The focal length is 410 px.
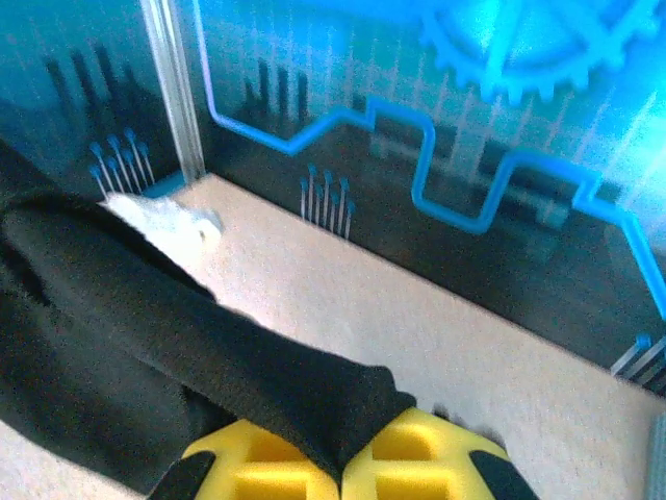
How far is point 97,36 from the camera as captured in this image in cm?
68.8

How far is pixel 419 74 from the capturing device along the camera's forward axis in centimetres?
55.1

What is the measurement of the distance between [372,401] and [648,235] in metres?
0.567

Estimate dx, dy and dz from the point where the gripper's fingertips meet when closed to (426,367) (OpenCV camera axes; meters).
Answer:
(0.139, 0.138, 0.530)

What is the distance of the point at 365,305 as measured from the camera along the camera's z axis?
701 millimetres

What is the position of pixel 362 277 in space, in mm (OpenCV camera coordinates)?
(51, 43, 747)

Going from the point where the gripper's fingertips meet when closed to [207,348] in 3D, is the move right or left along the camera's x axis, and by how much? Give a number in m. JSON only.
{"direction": "left", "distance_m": 0.024}

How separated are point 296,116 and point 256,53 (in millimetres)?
122

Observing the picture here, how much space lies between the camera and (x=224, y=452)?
0.063 m

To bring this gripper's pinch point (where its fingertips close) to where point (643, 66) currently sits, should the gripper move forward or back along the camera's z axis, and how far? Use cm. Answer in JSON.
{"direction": "forward", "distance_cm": 31.9}

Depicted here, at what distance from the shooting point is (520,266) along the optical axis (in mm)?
621

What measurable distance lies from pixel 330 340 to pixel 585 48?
0.499m

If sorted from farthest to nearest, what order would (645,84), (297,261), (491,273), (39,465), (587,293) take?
(297,261)
(491,273)
(587,293)
(39,465)
(645,84)

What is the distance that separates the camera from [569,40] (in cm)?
43.5

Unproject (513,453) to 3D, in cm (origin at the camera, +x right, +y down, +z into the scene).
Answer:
(23.8, 26.5, 53.7)

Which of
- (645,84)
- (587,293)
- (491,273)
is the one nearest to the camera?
(645,84)

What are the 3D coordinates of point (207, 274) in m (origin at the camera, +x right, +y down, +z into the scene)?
(-0.228, 0.036, 0.732)

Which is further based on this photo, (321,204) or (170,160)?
(170,160)

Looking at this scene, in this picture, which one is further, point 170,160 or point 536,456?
point 170,160

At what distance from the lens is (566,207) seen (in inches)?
21.07

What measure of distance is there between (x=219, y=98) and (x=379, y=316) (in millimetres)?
531

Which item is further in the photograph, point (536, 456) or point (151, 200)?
point (151, 200)

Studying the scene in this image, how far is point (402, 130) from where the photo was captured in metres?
0.614

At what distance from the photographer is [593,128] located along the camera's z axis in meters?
0.467

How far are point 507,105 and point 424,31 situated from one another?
0.142m

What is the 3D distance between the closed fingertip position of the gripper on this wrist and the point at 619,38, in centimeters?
50.0

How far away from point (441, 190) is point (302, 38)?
318 mm
